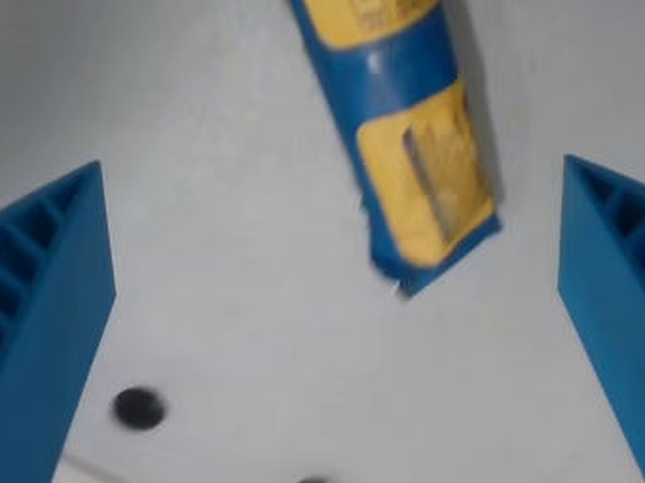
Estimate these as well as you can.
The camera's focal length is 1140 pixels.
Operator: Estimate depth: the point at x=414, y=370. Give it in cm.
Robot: 37.8
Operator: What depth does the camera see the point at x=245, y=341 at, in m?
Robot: 0.372
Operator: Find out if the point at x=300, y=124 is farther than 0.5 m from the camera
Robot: Nope
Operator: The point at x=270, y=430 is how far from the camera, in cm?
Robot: 39.0
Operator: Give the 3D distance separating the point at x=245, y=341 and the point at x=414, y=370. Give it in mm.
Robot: 56
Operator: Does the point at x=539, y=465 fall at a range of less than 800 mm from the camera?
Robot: Yep
